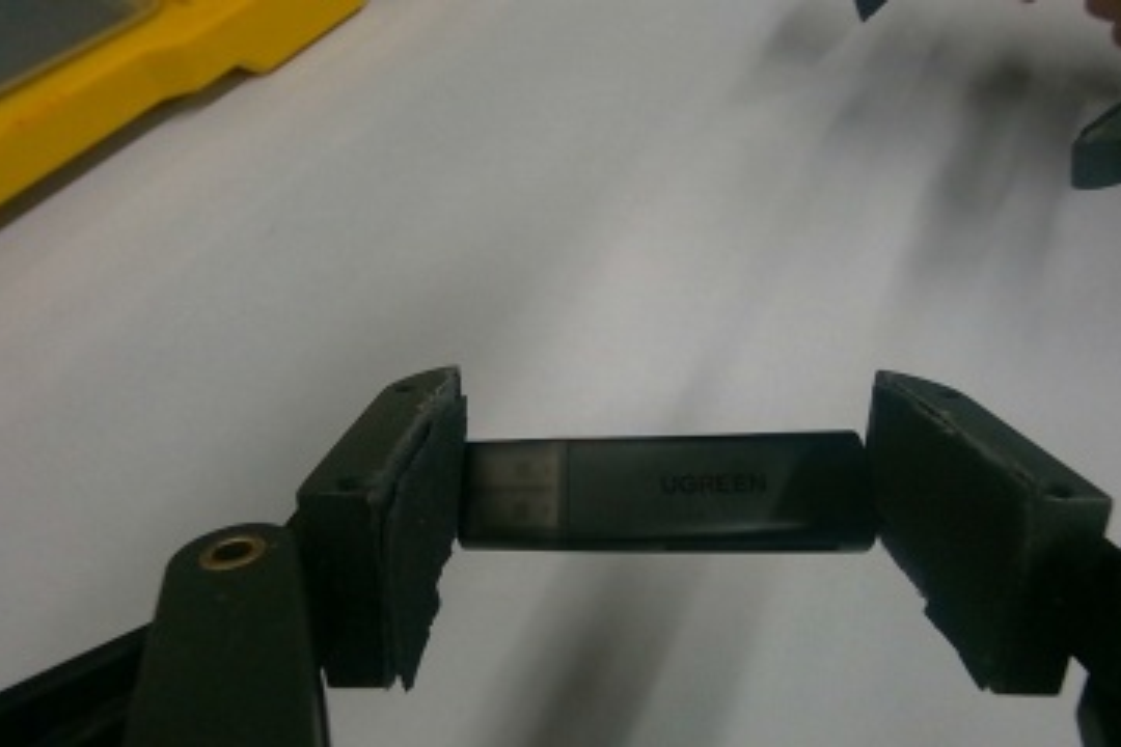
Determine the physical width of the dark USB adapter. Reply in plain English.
For the dark USB adapter, the width is 1.5 cm.
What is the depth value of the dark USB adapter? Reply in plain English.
The dark USB adapter appears at a camera distance of 8.9 cm.
